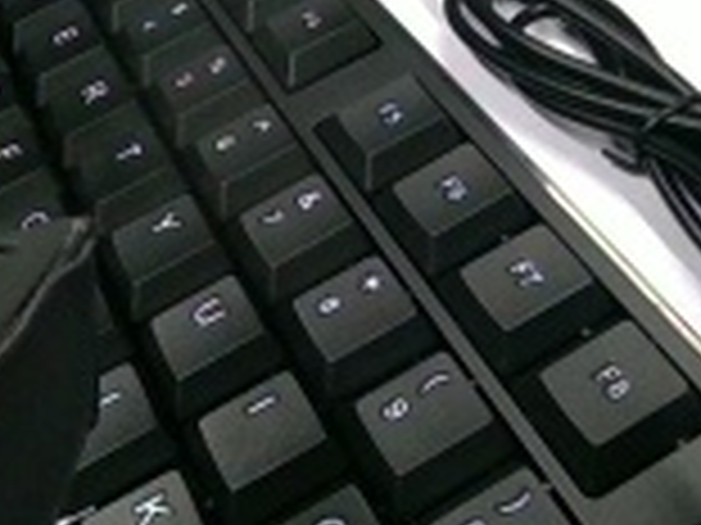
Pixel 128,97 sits 0.174 m from the camera.
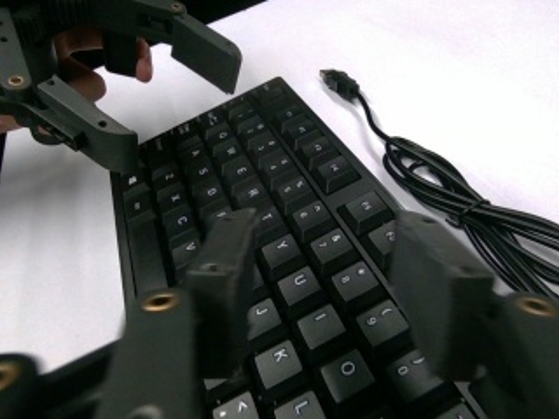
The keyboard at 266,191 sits 0.188 m from the camera.
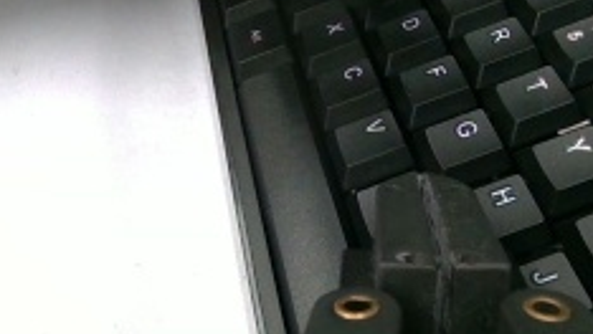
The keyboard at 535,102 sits 0.118 m from the camera.
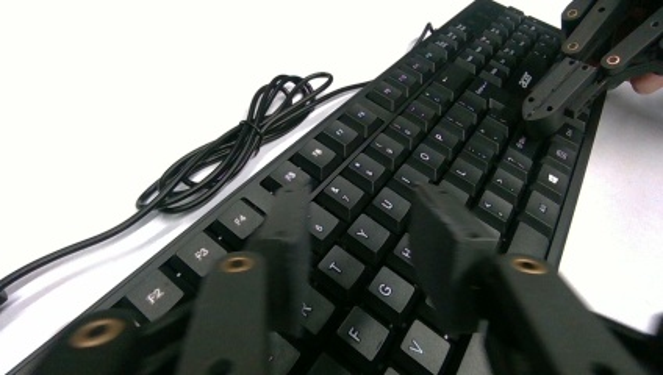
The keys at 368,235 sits 0.136 m from the camera.
